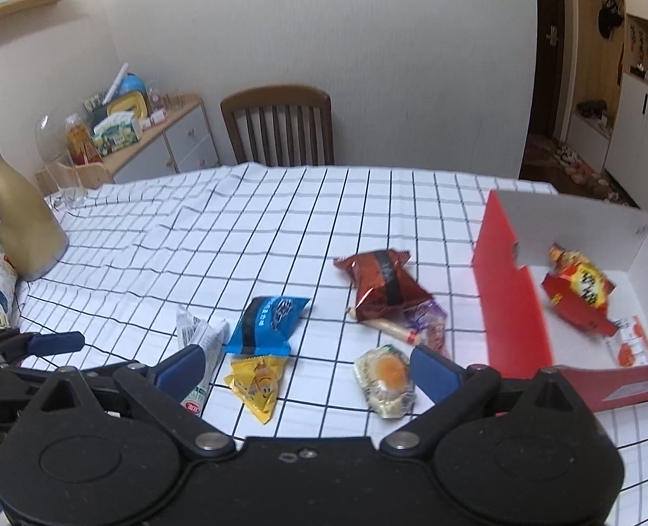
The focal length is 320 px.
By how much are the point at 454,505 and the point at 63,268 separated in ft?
2.147

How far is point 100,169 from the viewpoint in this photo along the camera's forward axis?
0.653 m

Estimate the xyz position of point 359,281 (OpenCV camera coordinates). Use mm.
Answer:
(34, 18, 310)

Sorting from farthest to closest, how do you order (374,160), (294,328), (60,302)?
(374,160) > (60,302) > (294,328)

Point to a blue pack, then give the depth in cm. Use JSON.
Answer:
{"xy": [268, 326], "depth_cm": 28.9}

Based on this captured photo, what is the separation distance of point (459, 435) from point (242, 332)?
0.873ft

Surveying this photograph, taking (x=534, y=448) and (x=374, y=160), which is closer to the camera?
(x=534, y=448)

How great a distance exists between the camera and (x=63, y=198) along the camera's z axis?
612 mm

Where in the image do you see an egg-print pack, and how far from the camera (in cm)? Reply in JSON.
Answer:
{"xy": [385, 381], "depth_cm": 24.7}

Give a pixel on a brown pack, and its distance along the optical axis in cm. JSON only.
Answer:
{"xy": [379, 283], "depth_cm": 29.8}

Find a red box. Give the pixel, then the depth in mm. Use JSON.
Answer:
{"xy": [511, 320], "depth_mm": 235}

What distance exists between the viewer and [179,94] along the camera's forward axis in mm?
1077

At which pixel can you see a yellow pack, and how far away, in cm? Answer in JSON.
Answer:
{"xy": [257, 383], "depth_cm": 25.6}

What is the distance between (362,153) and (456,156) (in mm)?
379

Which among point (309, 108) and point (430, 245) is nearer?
point (430, 245)

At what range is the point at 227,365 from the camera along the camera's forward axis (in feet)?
0.999

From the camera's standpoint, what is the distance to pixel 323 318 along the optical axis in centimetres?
33.7

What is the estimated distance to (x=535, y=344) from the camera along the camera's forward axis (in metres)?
0.186

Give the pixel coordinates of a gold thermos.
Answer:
(21,229)

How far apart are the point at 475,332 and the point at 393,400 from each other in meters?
0.126

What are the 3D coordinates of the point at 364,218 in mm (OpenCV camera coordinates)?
(58, -63, 454)

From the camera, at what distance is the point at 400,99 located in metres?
1.037

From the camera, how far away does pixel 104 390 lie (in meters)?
0.069
